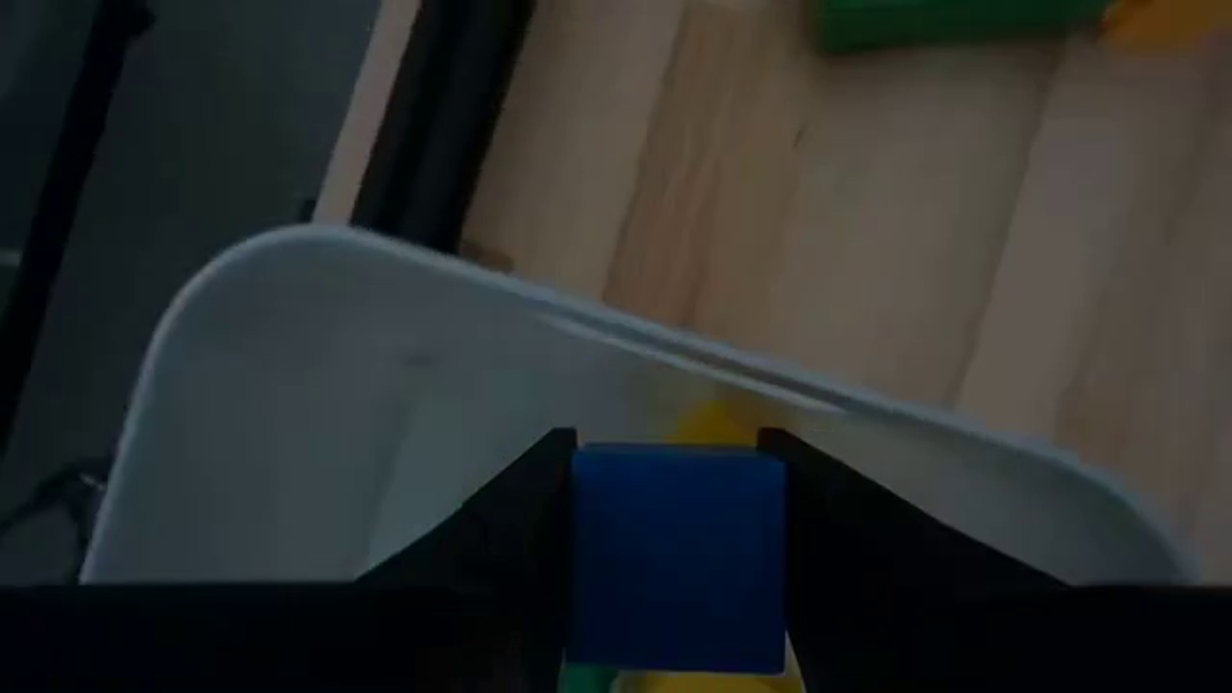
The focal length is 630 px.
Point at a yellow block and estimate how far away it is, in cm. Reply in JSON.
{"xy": [711, 418], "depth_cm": 14.8}
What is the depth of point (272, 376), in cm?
10.5
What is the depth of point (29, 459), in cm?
102.2
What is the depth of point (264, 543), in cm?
12.0
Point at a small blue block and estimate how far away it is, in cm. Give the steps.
Pixel: (678, 576)
Edges: (571, 556), (783, 562)
Size in the image = sqrt((783 - 571)^2 + (562 - 556)^2) = 212 px
Actual size: about 2.8 cm
Depth = focal length * actual size / size in the image = 630 * 2.8 / 212 = 8.3 cm
